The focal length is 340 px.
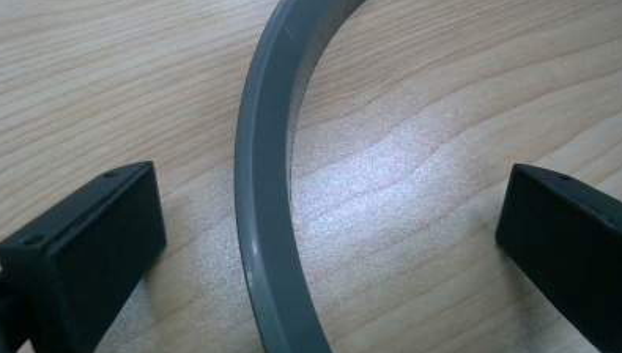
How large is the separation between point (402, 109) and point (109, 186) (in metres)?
0.088

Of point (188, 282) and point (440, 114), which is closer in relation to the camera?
point (188, 282)

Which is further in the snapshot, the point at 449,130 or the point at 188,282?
the point at 449,130

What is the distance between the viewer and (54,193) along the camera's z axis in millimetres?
99

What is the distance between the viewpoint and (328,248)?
9.5 cm

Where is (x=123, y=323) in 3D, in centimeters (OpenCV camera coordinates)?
(-4.8, 3.8, 8.6)

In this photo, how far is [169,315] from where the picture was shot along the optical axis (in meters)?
0.087

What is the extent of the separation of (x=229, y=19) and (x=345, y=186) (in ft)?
0.258

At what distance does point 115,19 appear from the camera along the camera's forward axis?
0.127m

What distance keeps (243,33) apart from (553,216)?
4.38 inches

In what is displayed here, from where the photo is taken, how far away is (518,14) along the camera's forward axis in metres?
0.133

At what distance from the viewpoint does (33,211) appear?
97 millimetres

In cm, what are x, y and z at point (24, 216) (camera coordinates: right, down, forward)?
(-8.2, 1.2, 9.6)

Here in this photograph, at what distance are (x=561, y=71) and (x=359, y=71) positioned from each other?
0.073 metres

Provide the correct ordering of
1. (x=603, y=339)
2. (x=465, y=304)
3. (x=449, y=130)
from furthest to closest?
(x=449, y=130)
(x=465, y=304)
(x=603, y=339)

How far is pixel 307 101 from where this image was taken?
0.114m

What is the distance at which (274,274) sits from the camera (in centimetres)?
7.2

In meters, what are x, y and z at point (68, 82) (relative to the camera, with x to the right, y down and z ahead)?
(-0.082, -0.032, 0.115)

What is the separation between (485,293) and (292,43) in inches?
3.48

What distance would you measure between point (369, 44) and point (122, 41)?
9.0 cm

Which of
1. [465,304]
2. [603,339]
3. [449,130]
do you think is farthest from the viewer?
[449,130]

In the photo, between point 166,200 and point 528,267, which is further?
point 166,200

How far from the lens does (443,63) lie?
122 mm
